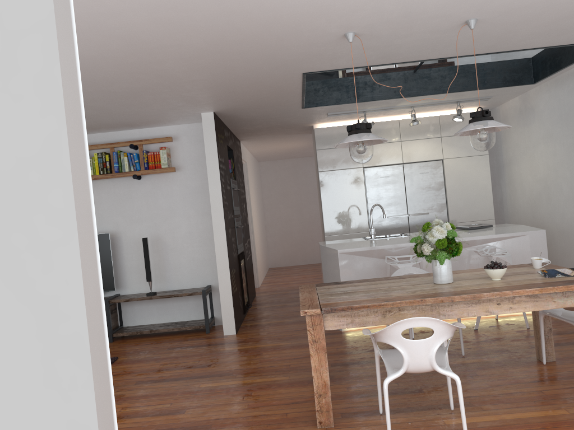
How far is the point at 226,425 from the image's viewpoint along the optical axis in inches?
125

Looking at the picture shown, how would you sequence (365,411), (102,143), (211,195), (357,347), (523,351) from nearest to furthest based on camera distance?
(365,411), (523,351), (357,347), (211,195), (102,143)

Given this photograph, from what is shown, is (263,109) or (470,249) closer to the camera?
(470,249)

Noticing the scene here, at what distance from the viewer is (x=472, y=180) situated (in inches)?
275

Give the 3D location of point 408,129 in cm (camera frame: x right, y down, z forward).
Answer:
(171, -121, 700)

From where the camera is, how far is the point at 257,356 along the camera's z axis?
15.2 ft

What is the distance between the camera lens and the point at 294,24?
10.3ft

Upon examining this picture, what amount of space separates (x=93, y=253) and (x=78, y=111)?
0.34m

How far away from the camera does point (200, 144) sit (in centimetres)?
610

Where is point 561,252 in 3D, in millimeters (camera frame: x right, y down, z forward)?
(3183, 439, 5767)

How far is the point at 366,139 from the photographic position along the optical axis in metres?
3.25

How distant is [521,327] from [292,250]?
726 centimetres

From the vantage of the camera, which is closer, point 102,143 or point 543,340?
point 543,340

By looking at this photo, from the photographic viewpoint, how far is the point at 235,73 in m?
4.10

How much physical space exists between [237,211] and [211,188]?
1196 mm

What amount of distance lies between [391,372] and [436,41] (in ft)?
8.21

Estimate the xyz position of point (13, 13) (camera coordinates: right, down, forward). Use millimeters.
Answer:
(-611, -451, 1111)

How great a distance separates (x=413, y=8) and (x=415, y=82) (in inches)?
110

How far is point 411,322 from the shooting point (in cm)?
263

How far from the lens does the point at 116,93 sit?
4.38m

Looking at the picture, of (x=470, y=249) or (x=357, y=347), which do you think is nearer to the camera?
(x=357, y=347)

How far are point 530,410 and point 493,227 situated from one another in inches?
117

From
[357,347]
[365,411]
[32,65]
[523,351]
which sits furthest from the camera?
[357,347]
